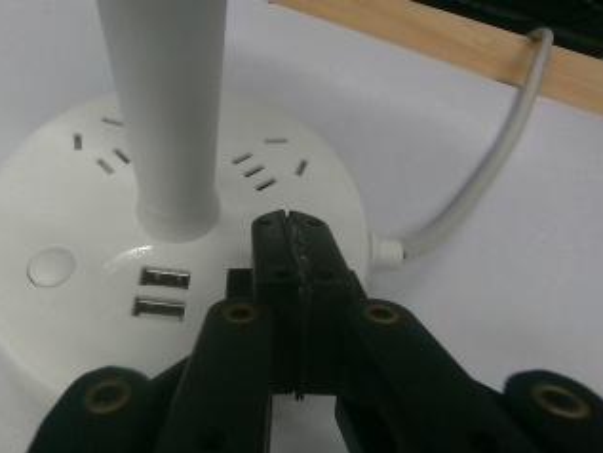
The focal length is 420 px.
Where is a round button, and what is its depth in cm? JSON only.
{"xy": [50, 267], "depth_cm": 11.0}
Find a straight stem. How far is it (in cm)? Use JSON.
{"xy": [164, 105], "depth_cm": 8.1}
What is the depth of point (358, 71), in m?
0.217
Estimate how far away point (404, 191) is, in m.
0.175
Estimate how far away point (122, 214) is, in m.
0.120
